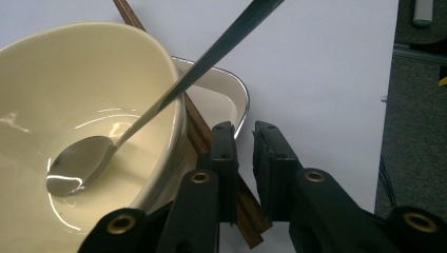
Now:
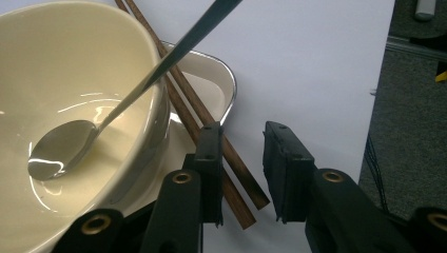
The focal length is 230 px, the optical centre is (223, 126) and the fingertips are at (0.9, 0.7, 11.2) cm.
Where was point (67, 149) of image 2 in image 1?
[86, 165]
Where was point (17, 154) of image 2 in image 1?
[36, 171]
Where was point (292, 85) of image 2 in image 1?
[302, 95]
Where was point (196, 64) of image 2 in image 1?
[206, 77]
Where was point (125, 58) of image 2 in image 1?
[143, 74]
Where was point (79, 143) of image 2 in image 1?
[97, 159]
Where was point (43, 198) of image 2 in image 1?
[62, 215]
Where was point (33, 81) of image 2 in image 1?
[52, 99]
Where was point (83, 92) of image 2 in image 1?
[100, 108]
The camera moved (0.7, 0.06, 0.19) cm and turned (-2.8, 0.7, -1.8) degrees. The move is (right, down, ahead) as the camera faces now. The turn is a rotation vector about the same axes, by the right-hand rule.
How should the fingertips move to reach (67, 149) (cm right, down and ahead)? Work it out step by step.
Same point in image 1: (86, 165)
Lens distortion: small
Without the rotation = (86, 165) rotated by (2.8, -0.7, 1.8) degrees = (82, 149)
Disparity in x = 82 − 67 = 15 px
Pixels from centre = 82 − 223 = -141 px
Depth = (focal length × move right − pixels from centre × move ahead) / disparity = (230 × 0.7 − (-141) × 0.19) / 15 = (161 − (-26.79)) / 15 = 187.79 / 15 = 12.5 cm
Right of the camera = (x − centre x) × depth / focal length = (67 − 223) × 12.5 / 230 = -8.5 cm
Down from the camera = (y − centre y) × depth / focal length = (149 − 126) × 12.5 / 230 = 1.2 cm
Offset = (right, down, depth) − fingertips = (-8.5, 1.2, 12.5) − (0.9, 0.7, 11.2) = (-9.4, 0.5, 1.3) cm
Would the fingertips close on that exact spot? no
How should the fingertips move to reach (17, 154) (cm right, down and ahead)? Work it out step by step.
Same point in image 1: (36, 171)
Lens distortion: small
Without the rotation = (36, 171) rotated by (2.8, -0.7, 1.8) degrees = (32, 154)
Disparity in x = 32 − 17 = 15 px
Pixels from centre = 32 − 223 = -191 px
Depth = (focal length × move right − pixels from centre × move ahead) / disparity = (230 × 0.7 − (-191) × 0.19) / 15 = (161 − (-36.29)) / 15 = 197.29 / 15 = 13.2 cm
Right of the camera = (x − centre x) × depth / focal length = (17 − 223) × 13.2 / 230 = -11.8 cm
Down from the camera = (y − centre y) × depth / focal length = (154 − 126) × 13.2 / 230 = 1.6 cm
Offset = (right, down, depth) − fingertips = (-11.8, 1.6, 13.2) − (0.9, 0.7, 11.2) = (-12.7, 0.9, 2.0) cm
Would the fingertips close on that exact spot? no
